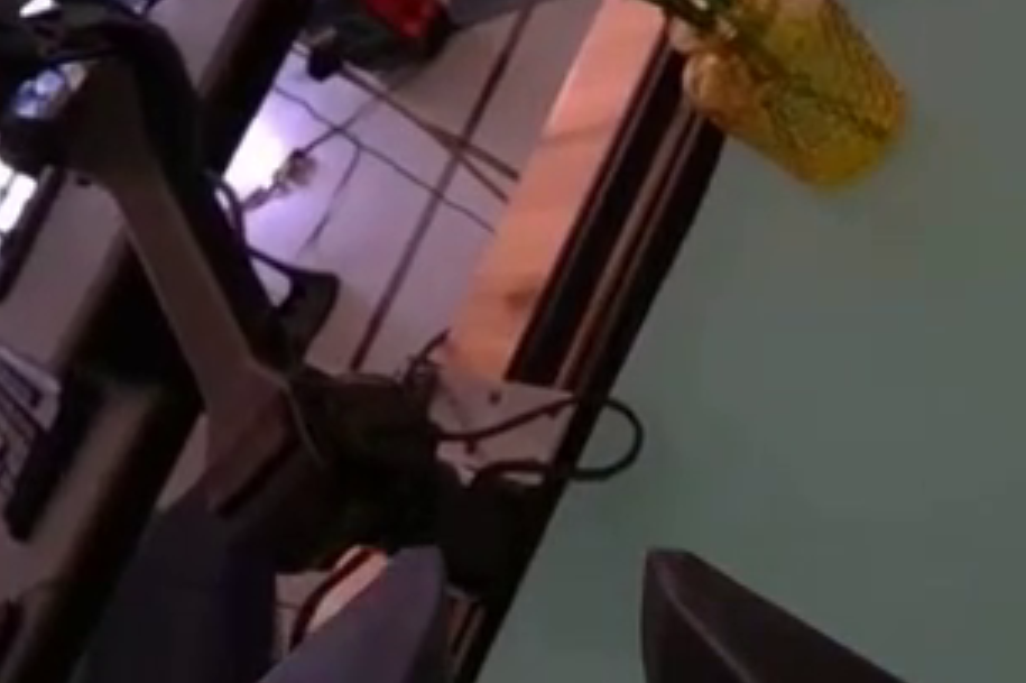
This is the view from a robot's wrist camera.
Quick one: depth of the yellow vase seen at (788,82) in inches? No need to be exact. 18
How wide do my fingers need to spread to hold the yellow vase seen at (788,82) in inches? No need to be exact. 3
